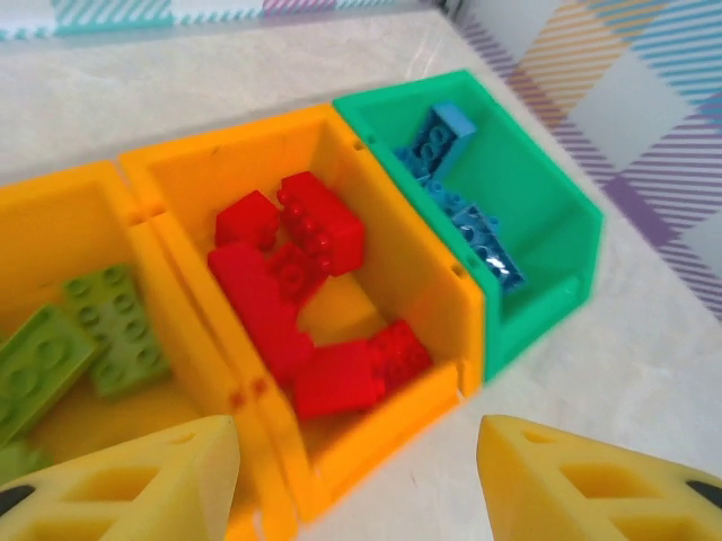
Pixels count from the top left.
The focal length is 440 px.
**Question:** Depth estimate for the surface at column 457, row 338, please. Answer in cm. No need to be exact. Use a full sentence.
**Answer:** Along the camera's viewing axis, the surface at column 457, row 338 is 23 cm out.

**Question:** Which is further off, the green bin at column 543, row 203 or the surface at column 289, row 419? Use a full sentence.
**Answer:** Ranking the green bin at column 543, row 203 and the surface at column 289, row 419 by depth, the farther comes out as the green bin at column 543, row 203.

**Question:** Is the surface at column 553, row 237 nearer the camera than the surface at column 275, row 210 is? True or false?
**Answer:** false

**Question:** Which is closest to the camera between the surface at column 52, row 311 and the surface at column 561, row 216? Use a full sentence.
**Answer:** Of the surface at column 561, row 216 and the surface at column 52, row 311, the one nearer the lens is the surface at column 52, row 311.

**Question:** Tell me if the surface at column 371, row 229 is beyond 50 cm from the camera. True or false?
**Answer:** false

**Question:** Find the real distance, not the image one, between the surface at column 275, row 210 and the surface at column 371, row 229. Answer in cm. No need to be exact. Use a full sentence.
**Answer:** Taking depth into account, the surface at column 275, row 210 and the surface at column 371, row 229 are 6 cm apart.

**Question:** Tell me how far it is between the surface at column 52, row 311 and the green bin at column 543, row 203. Answer in cm. No need to be exact. Use a full sentence.
**Answer:** In the real scene, the surface at column 52, row 311 and the green bin at column 543, row 203 are separated by 29 cm, point to point.

